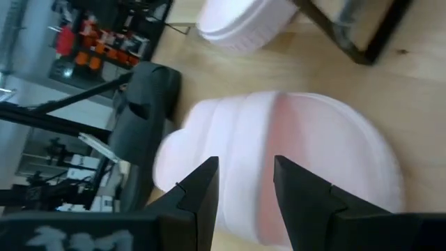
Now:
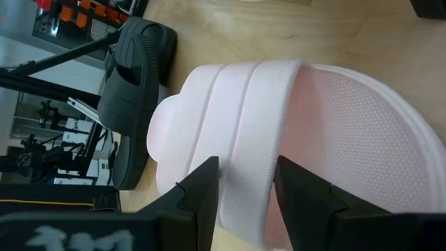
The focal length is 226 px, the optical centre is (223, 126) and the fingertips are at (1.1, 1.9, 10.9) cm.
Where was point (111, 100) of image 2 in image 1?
[123, 132]
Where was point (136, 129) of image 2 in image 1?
[144, 158]
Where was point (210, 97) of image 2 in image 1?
[210, 125]
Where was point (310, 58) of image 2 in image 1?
[287, 92]
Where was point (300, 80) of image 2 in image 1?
[281, 104]
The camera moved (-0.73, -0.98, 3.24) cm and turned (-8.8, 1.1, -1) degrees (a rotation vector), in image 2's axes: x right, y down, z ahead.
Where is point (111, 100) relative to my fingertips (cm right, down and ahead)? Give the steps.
In image 1: (123, 132)
Lens distortion: small
Without the rotation = (123, 132) rotated by (8.8, -1.1, 1) degrees = (117, 95)
Disparity in x = 117 − 111 = 6 px, too small to triangulate
Estimated depth ≈ 28.8 cm
Right of the camera ≈ -14.5 cm
Down from the camera ≈ -3.4 cm
Offset = (right, down, depth) − fingertips = (-14.5, -3.4, 28.8) − (1.1, 1.9, 10.9) = (-15.6, -5.3, 17.9) cm
Would the fingertips close on that exact spot? no
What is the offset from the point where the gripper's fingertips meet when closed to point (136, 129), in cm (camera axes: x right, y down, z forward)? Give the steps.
In image 1: (144, 158)
Lens distortion: small
Without the rotation = (144, 158) rotated by (8.8, -1.1, 1) degrees = (140, 122)
Disparity in y = 122 − 129 = -7 px, too small to triangulate
Estimated depth ≈ 29.7 cm
Right of the camera = (x − centre x) × depth / focal length = (136 − 223) × 29.7 / 226 = -11.4 cm
Down from the camera = (y − centre y) × depth / focal length = (129 − 126) × 29.7 / 226 = 0.4 cm
Offset = (right, down, depth) − fingertips = (-11.4, 0.4, 29.7) − (1.1, 1.9, 10.9) = (-12.5, -1.5, 18.8) cm
Would the fingertips close on that exact spot? no
